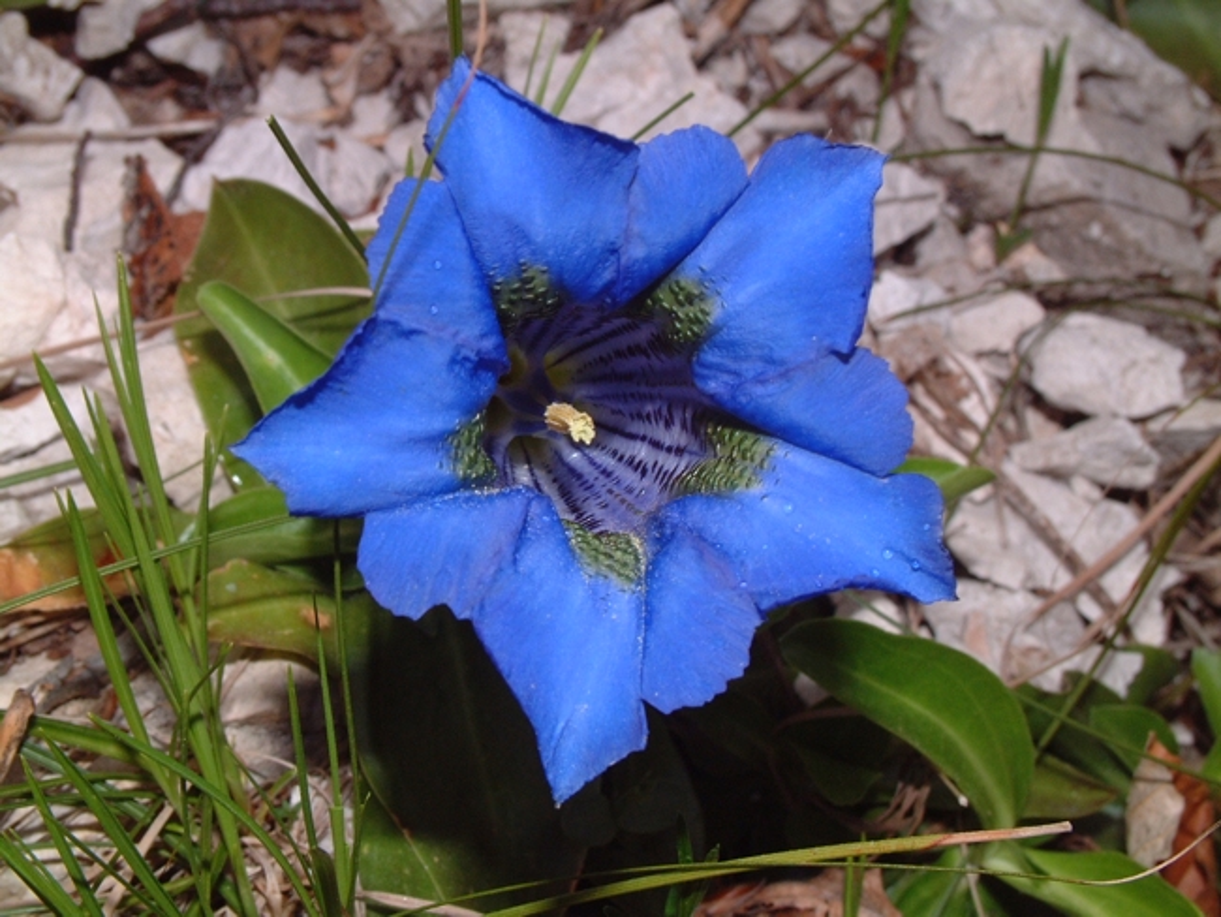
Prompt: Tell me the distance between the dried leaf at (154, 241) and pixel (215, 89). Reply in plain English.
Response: Around 24 mm.

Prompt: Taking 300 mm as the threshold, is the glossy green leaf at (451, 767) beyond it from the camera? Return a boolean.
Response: false

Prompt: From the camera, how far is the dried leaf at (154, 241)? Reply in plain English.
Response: It's roughly 185 mm from the lens.

